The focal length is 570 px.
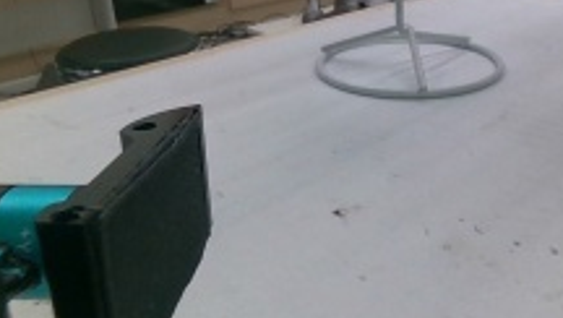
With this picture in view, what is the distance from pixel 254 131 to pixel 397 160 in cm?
8.8

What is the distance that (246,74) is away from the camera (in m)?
0.418

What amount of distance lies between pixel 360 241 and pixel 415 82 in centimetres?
18.8

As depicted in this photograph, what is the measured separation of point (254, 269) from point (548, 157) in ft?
0.523

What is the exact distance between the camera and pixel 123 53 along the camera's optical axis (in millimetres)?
1264

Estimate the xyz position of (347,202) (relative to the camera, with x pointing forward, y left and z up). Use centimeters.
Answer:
(25.4, -3.0, -1.9)

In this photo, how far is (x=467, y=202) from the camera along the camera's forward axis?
0.796 feet

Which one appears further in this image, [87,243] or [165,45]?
[165,45]

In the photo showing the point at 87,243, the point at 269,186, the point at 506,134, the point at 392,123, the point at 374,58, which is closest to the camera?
the point at 87,243

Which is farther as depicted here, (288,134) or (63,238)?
(288,134)

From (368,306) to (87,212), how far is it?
0.141 m

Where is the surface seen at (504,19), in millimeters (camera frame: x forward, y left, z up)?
(509, -213, 133)

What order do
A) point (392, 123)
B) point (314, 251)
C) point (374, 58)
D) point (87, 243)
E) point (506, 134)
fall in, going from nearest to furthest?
point (87, 243), point (314, 251), point (506, 134), point (392, 123), point (374, 58)

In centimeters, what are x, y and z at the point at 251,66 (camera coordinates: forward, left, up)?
(43.3, 2.1, 7.1)

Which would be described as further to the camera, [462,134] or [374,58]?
[374,58]

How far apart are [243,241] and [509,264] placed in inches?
4.09

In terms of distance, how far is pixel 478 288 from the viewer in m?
0.195

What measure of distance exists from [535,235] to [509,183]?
42mm

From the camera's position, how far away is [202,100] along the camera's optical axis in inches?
14.89

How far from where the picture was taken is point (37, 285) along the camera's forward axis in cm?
8.0

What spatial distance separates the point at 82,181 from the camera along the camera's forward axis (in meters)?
0.293

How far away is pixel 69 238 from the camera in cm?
6.9

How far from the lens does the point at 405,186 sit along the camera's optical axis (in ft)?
0.851
